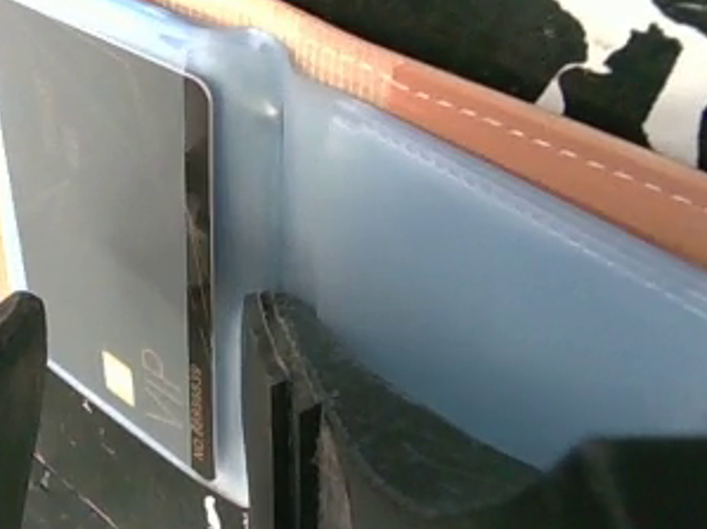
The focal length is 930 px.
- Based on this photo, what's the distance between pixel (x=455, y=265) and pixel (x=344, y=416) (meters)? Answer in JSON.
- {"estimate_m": 0.027}
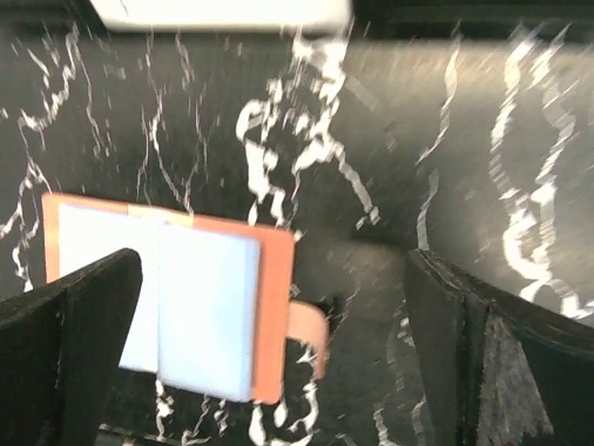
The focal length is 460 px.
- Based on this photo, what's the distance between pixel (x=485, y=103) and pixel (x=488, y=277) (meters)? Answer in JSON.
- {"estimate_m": 0.085}
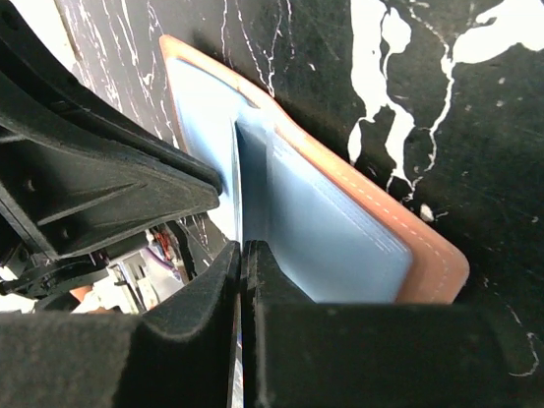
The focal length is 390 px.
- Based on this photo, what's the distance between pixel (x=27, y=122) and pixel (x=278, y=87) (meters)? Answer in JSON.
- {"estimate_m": 0.092}
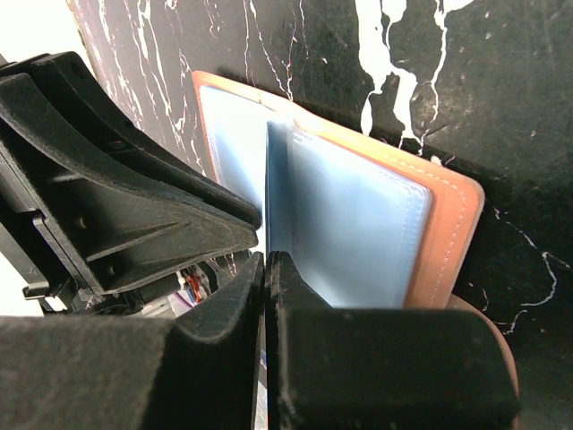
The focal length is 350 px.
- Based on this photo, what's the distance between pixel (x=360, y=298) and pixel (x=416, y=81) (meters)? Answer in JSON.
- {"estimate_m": 0.078}
